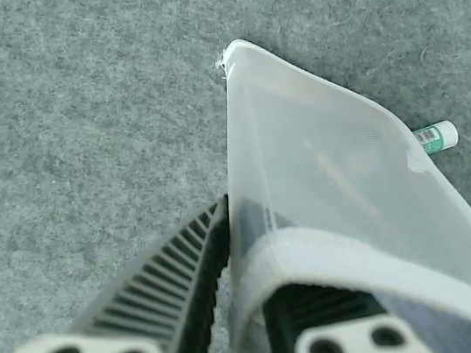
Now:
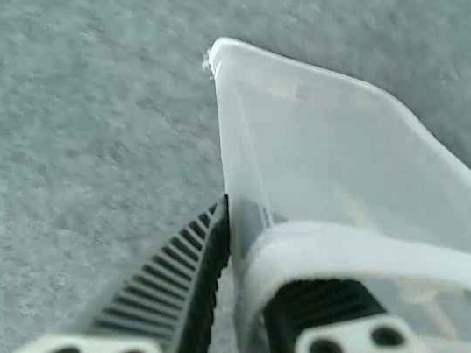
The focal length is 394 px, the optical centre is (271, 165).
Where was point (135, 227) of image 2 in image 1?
[85, 237]
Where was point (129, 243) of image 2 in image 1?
[82, 254]
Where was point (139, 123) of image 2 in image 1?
[70, 133]
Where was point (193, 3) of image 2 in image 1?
[105, 2]
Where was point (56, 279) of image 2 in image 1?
[17, 300]
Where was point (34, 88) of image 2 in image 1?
out of view
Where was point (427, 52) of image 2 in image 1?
[355, 13]
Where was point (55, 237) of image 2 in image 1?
[8, 260]
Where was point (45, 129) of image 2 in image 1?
out of view
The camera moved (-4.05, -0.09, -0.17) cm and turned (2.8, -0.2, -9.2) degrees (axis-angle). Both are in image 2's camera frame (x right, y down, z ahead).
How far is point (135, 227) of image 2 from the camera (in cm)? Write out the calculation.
In image 1: (85, 237)
Lens distortion: small
Corrected for the turn = (85, 237) rotated by (-2.8, 0.2, 9.2) degrees = (74, 226)
Shift in x = 74 - 135 = -61 px
Pixels from centre = 74 - 271 = -197 px
Depth = (focal length * move right - pixels from centre * move ahead) / shift = (394 * (-4.05) - (-197) * (-0.17)) / (-61) = (-1595.7 - 33.49) / (-61) = -1629.19 / (-61) = 26.7 cm
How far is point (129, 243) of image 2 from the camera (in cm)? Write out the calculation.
In image 1: (82, 254)
Lens distortion: small
Corrected for the turn = (82, 254) rotated by (-2.8, 0.2, 9.2) degrees = (68, 242)
Shift in x = 68 - 129 = -61 px
Pixels from centre = 68 - 271 = -203 px
Depth = (focal length * move right - pixels from centre * move ahead) / shift = (394 * (-4.05) - (-203) * (-0.17)) / (-61) = (-1595.7 - 34.51) / (-61) = -1630.21 / (-61) = 26.7 cm
